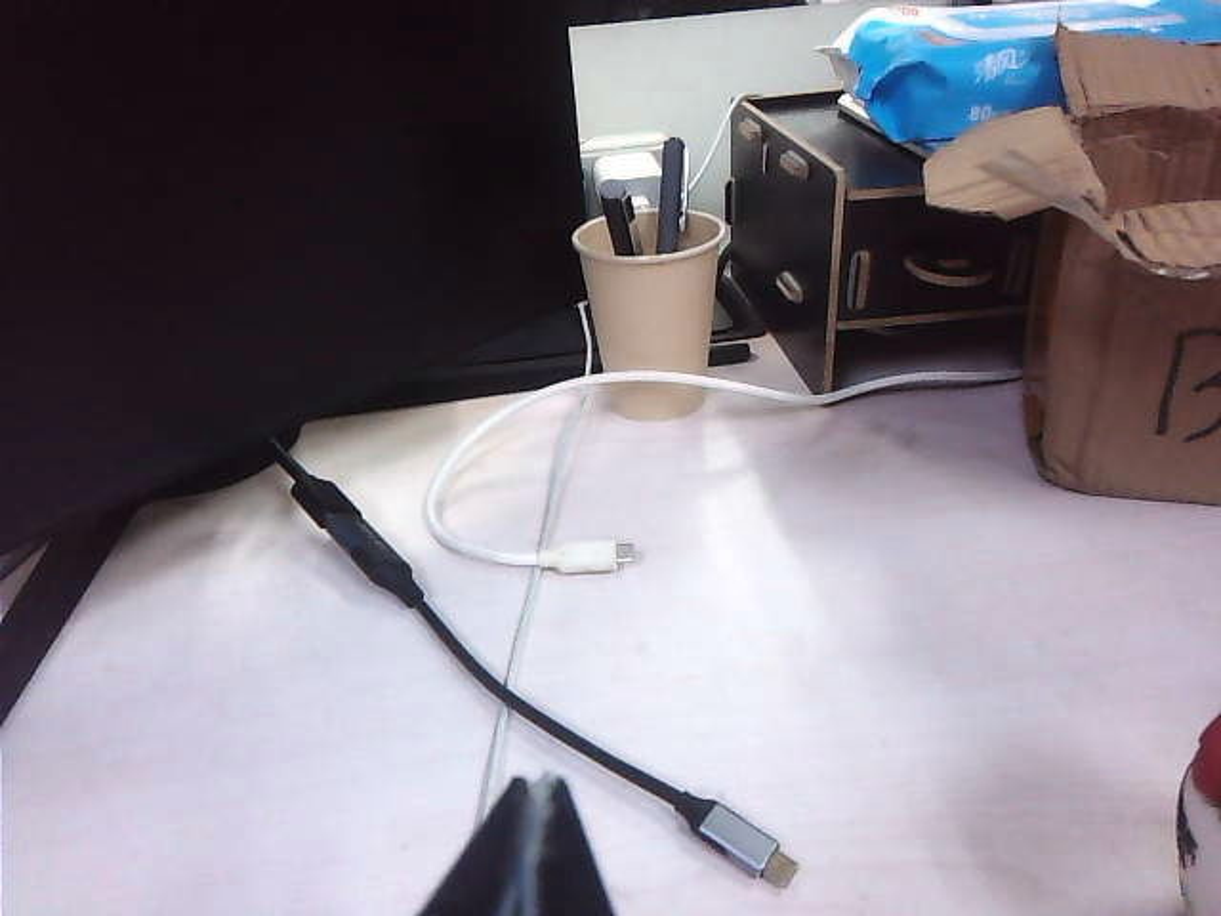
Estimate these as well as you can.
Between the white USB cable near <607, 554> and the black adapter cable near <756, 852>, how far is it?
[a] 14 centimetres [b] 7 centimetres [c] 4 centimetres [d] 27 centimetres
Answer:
[a]
